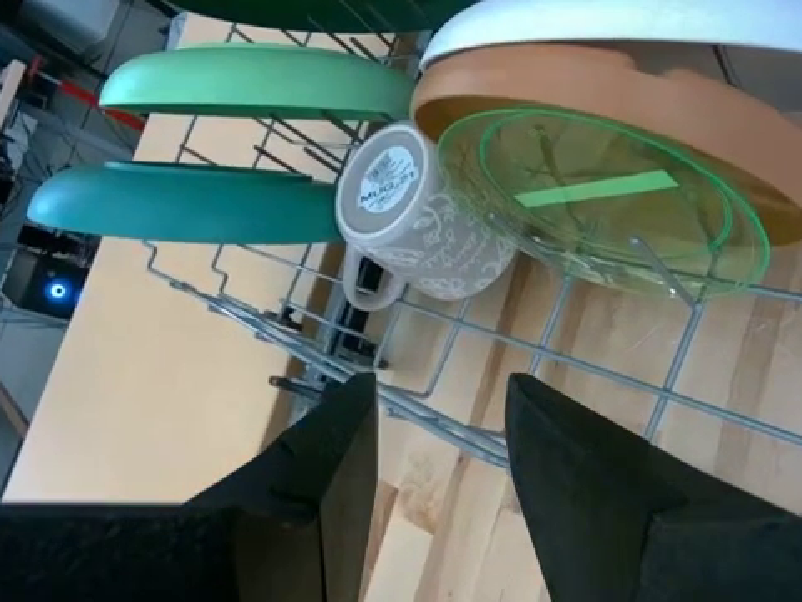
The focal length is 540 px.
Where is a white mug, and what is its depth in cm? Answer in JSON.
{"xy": [408, 228], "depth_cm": 32.4}
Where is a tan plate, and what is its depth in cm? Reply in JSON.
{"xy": [578, 77], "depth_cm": 18.6}
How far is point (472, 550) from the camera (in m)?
0.379
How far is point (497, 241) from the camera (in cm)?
36.2
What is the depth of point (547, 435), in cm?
8.1
